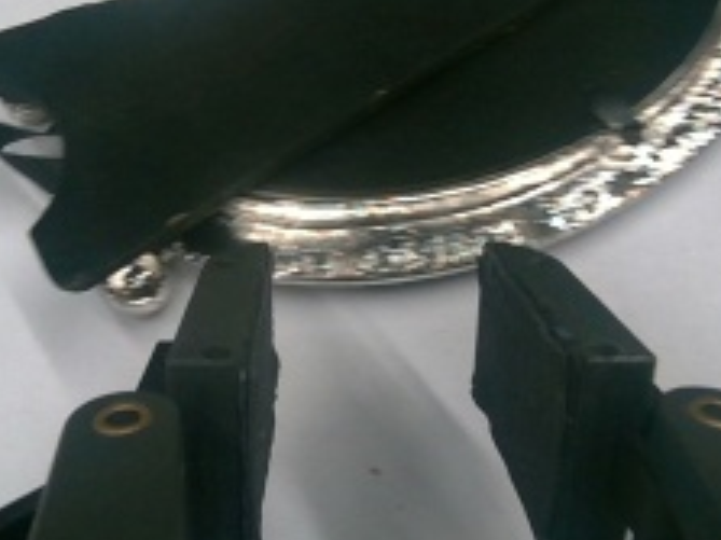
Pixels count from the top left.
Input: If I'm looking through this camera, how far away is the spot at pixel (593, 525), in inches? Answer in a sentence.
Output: It's 2.9 inches away.
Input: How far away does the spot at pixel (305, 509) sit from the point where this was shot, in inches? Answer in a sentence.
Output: Its depth is about 4.4 inches.
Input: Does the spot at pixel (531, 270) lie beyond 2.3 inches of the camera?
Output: Yes
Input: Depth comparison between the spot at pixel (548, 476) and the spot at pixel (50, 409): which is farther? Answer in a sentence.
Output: The spot at pixel (50, 409) is further.
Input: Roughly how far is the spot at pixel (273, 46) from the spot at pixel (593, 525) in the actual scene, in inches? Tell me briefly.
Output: Around 4.1 inches.
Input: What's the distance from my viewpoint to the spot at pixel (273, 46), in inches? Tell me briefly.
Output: Approximately 5.5 inches.
